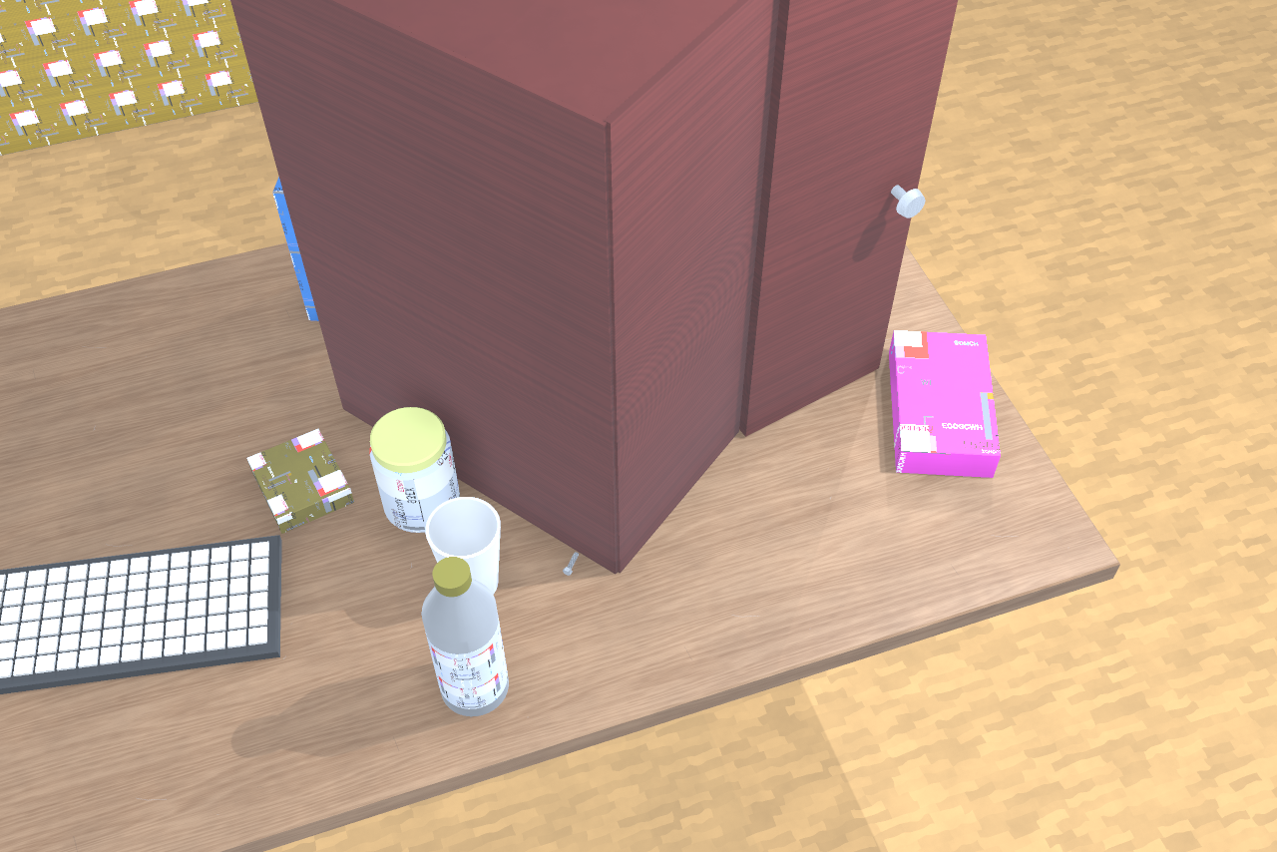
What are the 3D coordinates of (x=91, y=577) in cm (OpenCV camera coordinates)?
(-51.9, 14.3, 127.0)

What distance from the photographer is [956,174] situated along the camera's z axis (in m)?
2.644

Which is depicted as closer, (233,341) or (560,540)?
(560,540)

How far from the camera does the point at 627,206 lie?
0.939 metres

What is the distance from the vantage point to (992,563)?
4.261ft

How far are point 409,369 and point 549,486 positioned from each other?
0.173 meters

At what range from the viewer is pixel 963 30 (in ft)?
9.638

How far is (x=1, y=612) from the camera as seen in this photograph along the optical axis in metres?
1.249

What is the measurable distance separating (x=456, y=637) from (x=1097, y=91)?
222.3cm

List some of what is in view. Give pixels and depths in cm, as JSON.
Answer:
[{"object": "bottle", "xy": [465, 639], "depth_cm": 109.3}, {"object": "jar", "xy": [412, 466], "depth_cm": 123.5}]

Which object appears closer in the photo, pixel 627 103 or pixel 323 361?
pixel 627 103

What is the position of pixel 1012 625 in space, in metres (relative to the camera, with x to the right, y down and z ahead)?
(0.562, 0.300, 2.013)

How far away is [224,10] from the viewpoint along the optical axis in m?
2.602

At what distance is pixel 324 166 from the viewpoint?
1108 millimetres

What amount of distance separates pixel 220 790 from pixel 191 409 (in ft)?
1.440

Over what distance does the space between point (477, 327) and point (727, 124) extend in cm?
27.7

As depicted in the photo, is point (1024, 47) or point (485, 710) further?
point (1024, 47)

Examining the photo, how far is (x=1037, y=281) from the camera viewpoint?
2460mm
